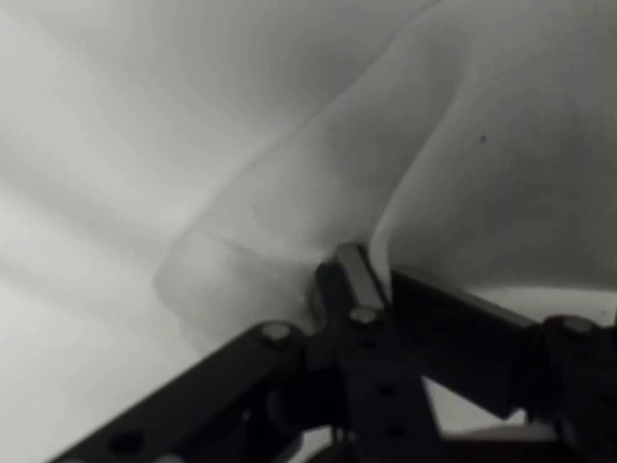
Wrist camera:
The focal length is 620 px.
<question>Depth to point (305, 152), please.
[A] 6.2 inches [B] 24.0 inches [C] 47.2 inches [D] 12.2 inches</question>
<answer>A</answer>
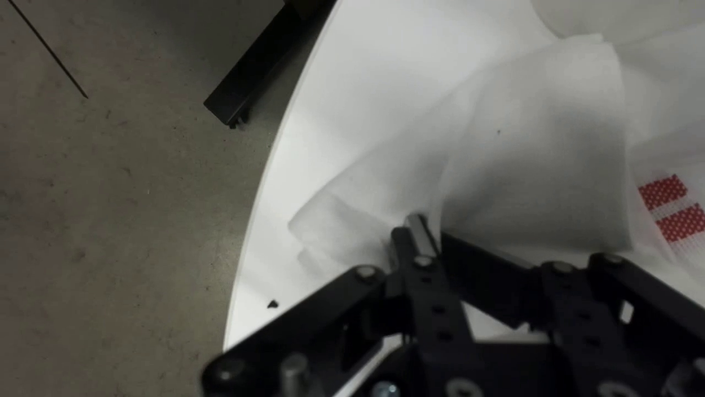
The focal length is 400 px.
<question>Depth to point (324, 333), please.
[A] 9.9 inches [B] 2.4 inches [C] 3.9 inches [D] 6.2 inches</question>
<answer>C</answer>
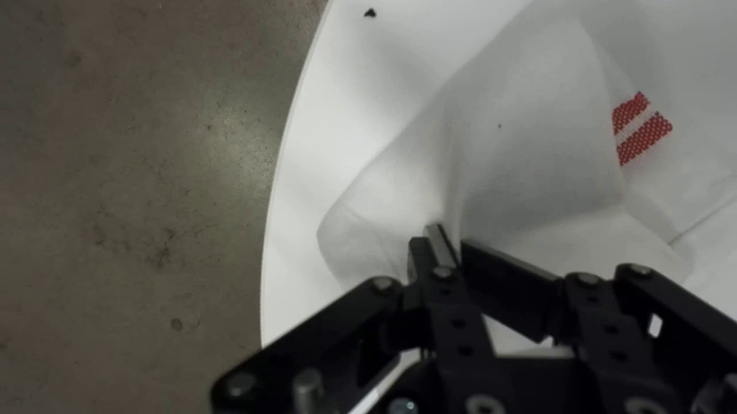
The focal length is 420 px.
<question>Depth to point (692, 219), please.
[A] 7.8 inches [B] 13.3 inches</question>
<answer>A</answer>
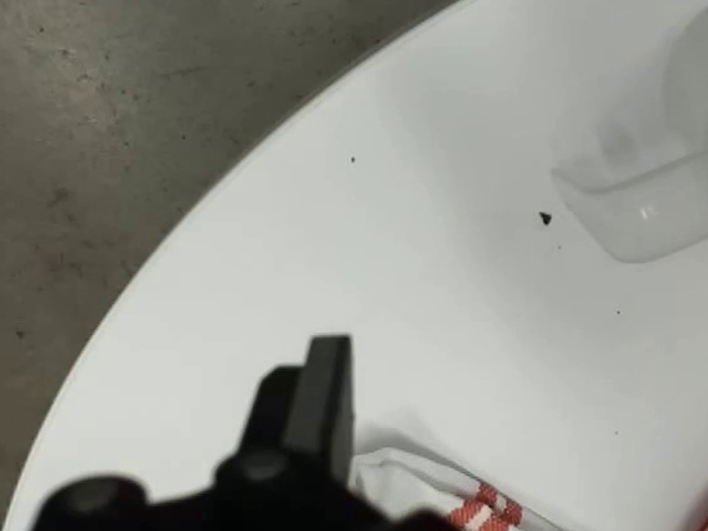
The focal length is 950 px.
<question>Depth to point (168, 26), please.
[A] 42.6 inches [B] 124.0 inches [C] 72.7 inches</question>
<answer>A</answer>
